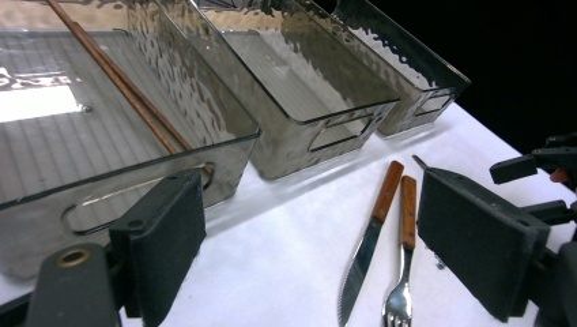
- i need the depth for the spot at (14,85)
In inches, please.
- 9.6 inches
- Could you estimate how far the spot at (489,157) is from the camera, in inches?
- 17.9 inches
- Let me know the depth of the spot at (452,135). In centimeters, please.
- 46.1 centimeters
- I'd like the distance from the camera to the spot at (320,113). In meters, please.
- 0.372 meters
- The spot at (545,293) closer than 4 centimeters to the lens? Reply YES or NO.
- NO
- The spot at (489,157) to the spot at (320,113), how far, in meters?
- 0.288 meters
